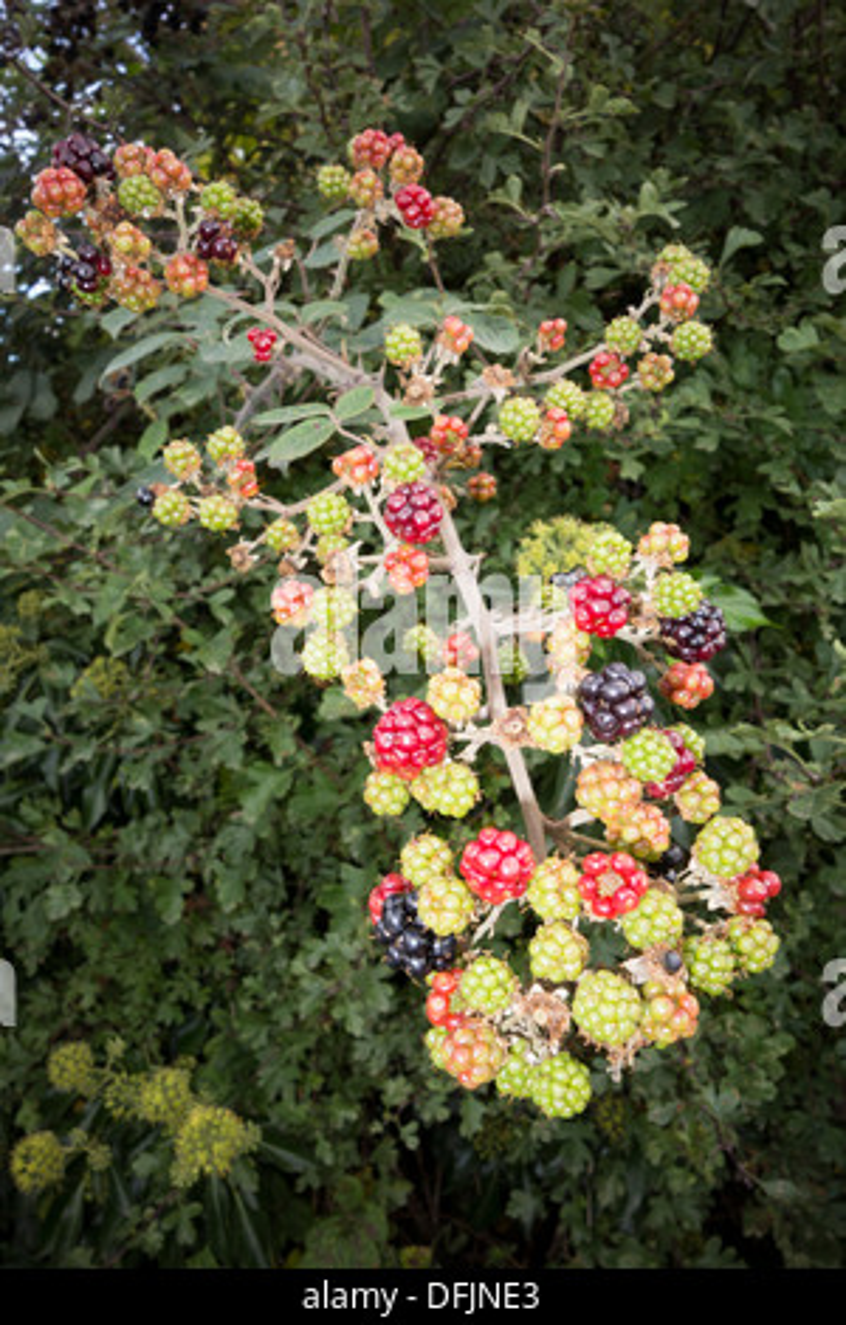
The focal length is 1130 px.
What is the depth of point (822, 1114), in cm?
43.2
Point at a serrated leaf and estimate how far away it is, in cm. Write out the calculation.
Pixel: (139, 353)
Opposite edges: (102, 373), (179, 334)
Size in pixels = √((179 - 102)² + (373 - 334)²) = 86 px
Actual size ≈ 2.4 cm
Distance from the camera = focal length × actual size / size in pixels = 1130 × 2.4 / 86 = 31.5 cm
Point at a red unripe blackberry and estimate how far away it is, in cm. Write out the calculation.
Pixel: (410, 740)
Opposite edges: (393, 771), (424, 700)
Size in pixels = √((424 - 393)² + (771 - 700)²) = 77 px
Actual size ≈ 1.6 cm
Distance from the camera = focal length × actual size / size in pixels = 1130 × 1.6 / 77 = 23.5 cm
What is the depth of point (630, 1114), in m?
0.437
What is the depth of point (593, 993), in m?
0.216
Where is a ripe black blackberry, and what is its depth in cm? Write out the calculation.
Pixel: (413, 940)
Opposite edges: (384, 900), (438, 968)
Size in pixels = √((438 - 384)² + (968 - 900)²) = 87 px
Actual size ≈ 1.8 cm
Distance from the camera = focal length × actual size / size in pixels = 1130 × 1.8 / 87 = 23.4 cm
